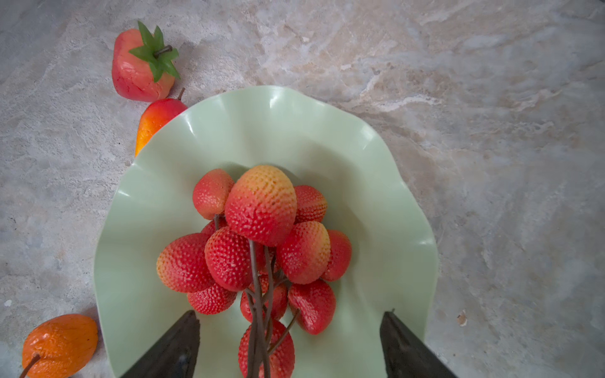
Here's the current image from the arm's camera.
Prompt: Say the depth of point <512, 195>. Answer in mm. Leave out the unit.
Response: 180

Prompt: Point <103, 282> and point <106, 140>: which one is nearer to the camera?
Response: point <103, 282>

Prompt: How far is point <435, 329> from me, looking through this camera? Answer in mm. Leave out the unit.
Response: 171

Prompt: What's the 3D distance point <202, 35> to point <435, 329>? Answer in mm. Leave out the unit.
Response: 364

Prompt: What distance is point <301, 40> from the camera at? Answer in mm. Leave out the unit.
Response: 230

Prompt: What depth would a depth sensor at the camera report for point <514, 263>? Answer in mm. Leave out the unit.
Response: 172

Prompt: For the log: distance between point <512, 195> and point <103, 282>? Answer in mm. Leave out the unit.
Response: 330

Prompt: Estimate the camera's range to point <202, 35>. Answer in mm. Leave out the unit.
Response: 249

